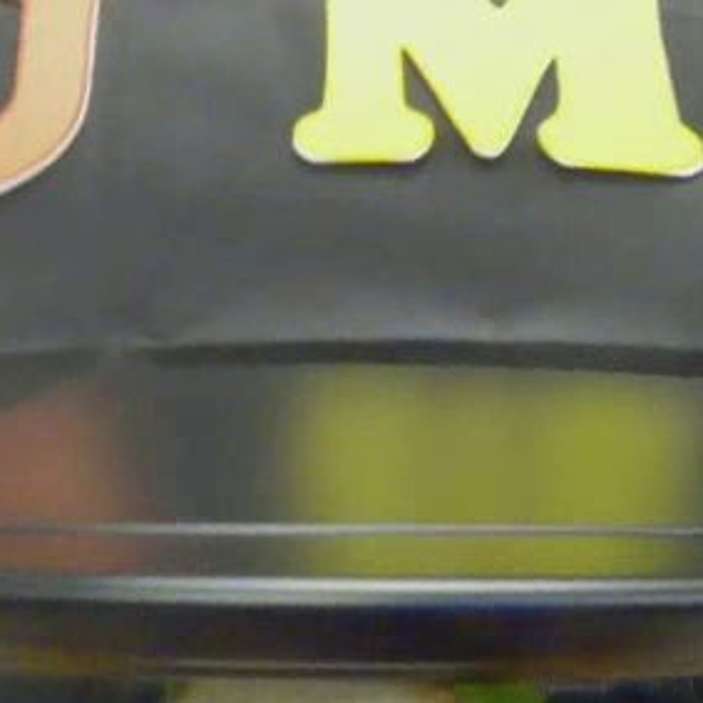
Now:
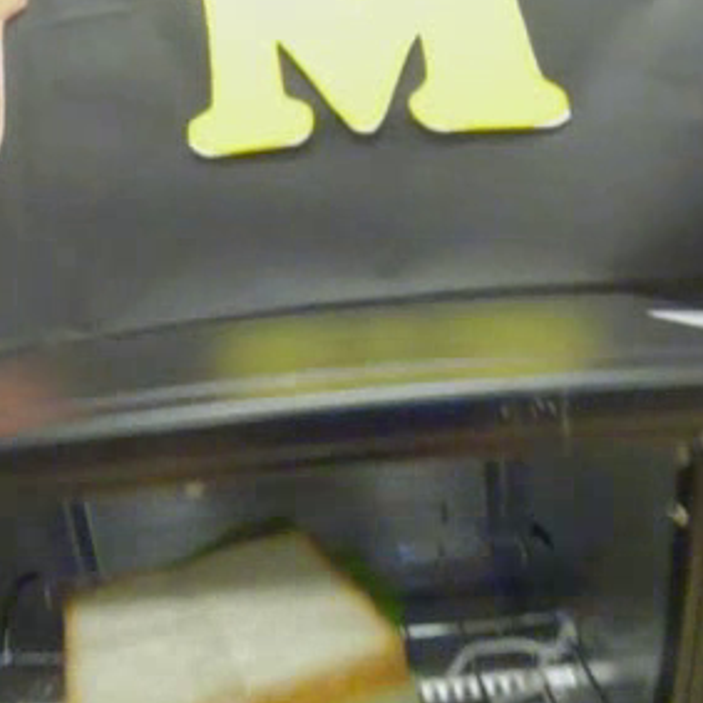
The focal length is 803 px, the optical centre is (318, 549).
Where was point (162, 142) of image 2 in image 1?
[263, 140]
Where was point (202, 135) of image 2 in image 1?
[308, 137]
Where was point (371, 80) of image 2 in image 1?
[500, 101]
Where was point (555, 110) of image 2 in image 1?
[690, 159]
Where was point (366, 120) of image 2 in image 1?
[490, 143]
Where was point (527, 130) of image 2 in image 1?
[659, 176]
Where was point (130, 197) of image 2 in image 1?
[218, 195]
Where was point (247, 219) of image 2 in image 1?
[345, 235]
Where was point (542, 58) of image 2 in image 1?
[682, 101]
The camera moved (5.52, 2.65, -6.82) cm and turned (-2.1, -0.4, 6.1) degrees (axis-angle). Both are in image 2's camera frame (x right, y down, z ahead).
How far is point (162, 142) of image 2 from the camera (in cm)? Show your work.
Match in image 1: (263, 140)
Lens distortion: too large to triangulate
Depth by eye ~ 57.6 cm
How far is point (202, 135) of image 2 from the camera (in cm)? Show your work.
Match in image 1: (308, 137)
Lens distortion: too large to triangulate
Depth by eye ~ 57.4 cm
